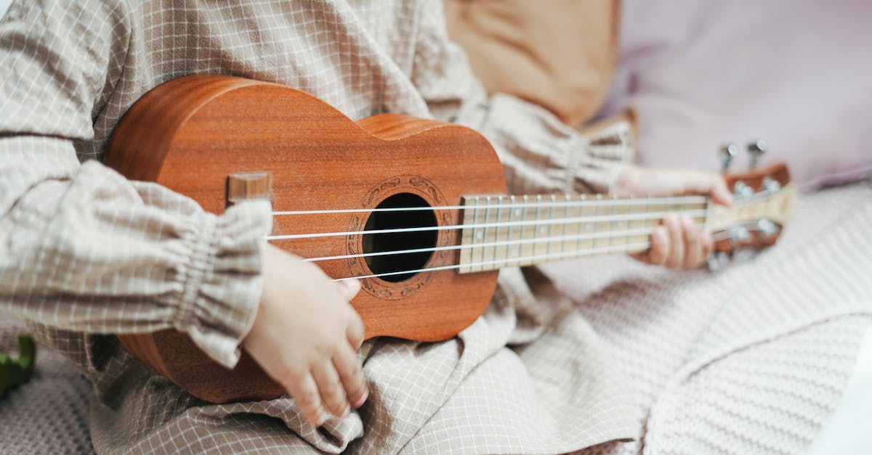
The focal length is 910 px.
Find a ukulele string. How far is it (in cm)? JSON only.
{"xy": [513, 223], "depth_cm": 60.3}
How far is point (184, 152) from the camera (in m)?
0.477
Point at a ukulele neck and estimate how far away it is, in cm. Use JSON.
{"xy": [563, 226], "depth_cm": 63.6}
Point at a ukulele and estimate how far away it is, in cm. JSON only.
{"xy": [383, 211], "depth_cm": 57.3}
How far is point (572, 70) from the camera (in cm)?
80.1
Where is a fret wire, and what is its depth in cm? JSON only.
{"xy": [485, 223], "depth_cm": 59.2}
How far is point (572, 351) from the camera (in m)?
0.663
